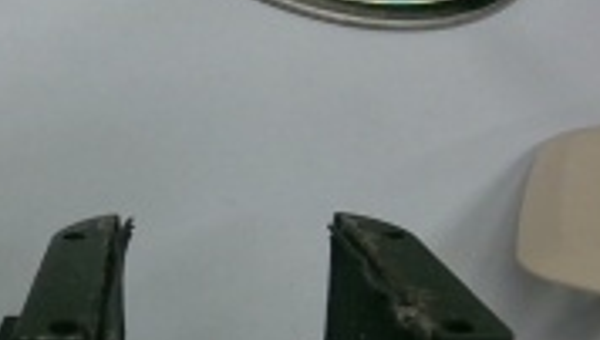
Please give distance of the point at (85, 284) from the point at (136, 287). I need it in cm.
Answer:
7.0 cm.
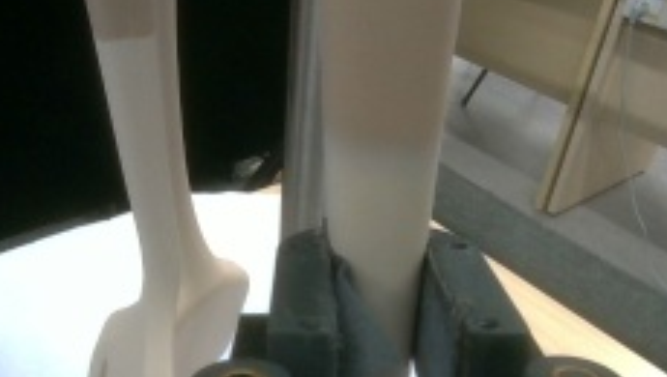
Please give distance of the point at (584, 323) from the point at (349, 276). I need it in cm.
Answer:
47.8 cm.
